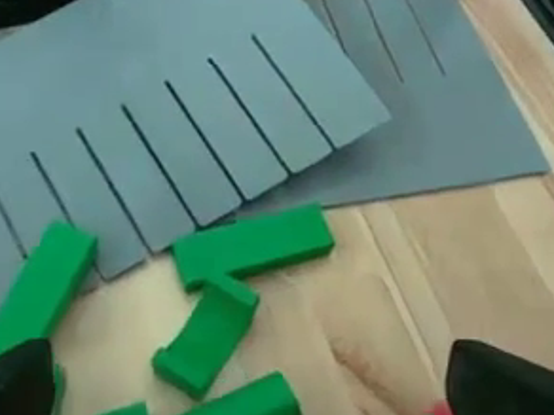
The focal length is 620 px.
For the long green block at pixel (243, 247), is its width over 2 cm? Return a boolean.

True

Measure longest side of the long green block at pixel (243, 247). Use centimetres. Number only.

9.0

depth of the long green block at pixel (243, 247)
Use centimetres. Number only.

35.3

